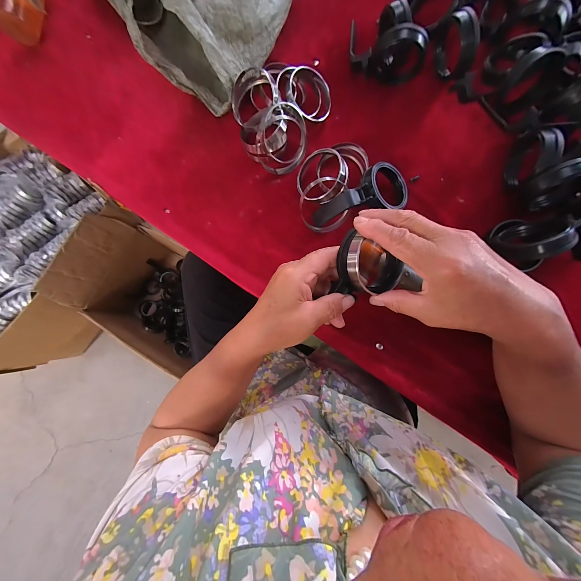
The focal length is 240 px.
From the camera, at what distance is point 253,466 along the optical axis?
21.7cm

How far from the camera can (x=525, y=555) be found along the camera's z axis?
0.552 feet

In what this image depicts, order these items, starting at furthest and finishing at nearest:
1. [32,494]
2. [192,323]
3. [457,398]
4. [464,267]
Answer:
[32,494]
[192,323]
[457,398]
[464,267]

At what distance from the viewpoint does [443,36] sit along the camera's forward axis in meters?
0.369

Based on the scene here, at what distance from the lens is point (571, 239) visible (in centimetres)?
26.9

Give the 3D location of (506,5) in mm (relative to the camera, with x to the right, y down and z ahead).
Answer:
(319, -422, 361)

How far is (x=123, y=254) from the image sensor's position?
90.0 cm

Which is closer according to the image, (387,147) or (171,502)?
(171,502)

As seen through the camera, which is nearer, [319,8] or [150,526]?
[150,526]

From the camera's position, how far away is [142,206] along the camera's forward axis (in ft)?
1.234

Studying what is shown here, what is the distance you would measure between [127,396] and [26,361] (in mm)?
409

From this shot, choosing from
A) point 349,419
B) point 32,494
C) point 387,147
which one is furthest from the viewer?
point 32,494

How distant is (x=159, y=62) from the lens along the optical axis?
37.2cm

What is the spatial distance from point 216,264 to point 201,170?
156 millimetres

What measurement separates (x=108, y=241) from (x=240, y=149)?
27.27 inches

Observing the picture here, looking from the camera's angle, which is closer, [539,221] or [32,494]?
[539,221]

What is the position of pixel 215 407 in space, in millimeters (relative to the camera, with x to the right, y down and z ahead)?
(-87, 137, 287)

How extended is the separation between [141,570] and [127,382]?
122.9 cm

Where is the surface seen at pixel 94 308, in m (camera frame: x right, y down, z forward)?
(-0.722, 0.067, 0.899)

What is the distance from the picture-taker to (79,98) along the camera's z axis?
1.360ft

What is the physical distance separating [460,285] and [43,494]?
1.789 metres

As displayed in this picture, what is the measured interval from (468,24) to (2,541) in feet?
7.206

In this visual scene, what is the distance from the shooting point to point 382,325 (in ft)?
1.094
